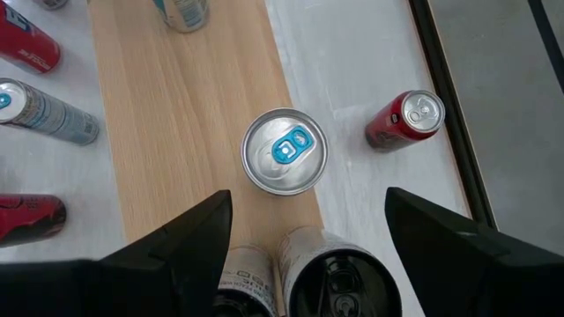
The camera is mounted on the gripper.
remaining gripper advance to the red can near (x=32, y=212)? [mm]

209mm

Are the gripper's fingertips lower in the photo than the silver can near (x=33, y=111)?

Yes

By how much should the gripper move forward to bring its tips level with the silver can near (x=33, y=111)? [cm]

22.1cm

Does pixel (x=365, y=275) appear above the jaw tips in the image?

No

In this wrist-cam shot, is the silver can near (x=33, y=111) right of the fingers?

No

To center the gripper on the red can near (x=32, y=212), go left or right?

Left

